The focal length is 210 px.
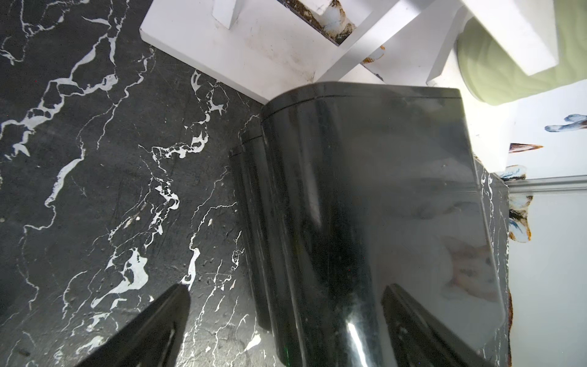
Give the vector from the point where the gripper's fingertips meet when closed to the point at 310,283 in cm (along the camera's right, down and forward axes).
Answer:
(1.3, 0.6, 2.3)

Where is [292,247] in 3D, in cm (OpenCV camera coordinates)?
(0.3, 3.9, 12.6)

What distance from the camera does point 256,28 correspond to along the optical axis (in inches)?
11.40

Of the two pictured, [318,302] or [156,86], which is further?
[156,86]

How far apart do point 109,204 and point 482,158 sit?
427 millimetres

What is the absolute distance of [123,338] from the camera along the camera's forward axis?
0.06 metres

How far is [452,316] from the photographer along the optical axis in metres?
0.14

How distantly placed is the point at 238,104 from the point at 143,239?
19.0 centimetres

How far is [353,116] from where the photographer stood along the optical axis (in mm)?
121

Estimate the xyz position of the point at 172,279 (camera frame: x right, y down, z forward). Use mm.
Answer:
(-128, 105, 230)

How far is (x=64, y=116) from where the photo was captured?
20.5 cm

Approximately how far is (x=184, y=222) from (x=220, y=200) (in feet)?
0.15

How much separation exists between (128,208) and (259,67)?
229mm

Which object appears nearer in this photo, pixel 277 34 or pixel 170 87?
pixel 170 87

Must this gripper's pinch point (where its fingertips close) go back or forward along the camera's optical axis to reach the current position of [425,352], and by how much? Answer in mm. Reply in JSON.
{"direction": "back", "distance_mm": 31}

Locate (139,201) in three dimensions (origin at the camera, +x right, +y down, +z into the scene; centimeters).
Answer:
(-16.0, 2.3, 22.4)

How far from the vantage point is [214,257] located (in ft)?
0.82

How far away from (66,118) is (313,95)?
0.25m

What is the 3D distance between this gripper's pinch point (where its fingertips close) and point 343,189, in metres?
0.06

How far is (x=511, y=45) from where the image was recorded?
0.14 meters

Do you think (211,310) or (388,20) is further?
(211,310)

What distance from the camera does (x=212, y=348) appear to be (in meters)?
0.24

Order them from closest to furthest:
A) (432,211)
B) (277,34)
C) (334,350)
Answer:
(334,350) → (432,211) → (277,34)

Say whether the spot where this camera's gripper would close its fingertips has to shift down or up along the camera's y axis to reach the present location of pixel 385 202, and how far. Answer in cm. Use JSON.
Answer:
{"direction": "up", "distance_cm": 3.7}

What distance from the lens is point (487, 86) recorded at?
0.716 ft

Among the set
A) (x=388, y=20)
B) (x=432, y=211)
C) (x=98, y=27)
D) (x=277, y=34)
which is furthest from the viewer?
(x=277, y=34)

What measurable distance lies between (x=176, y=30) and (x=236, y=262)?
0.28 metres
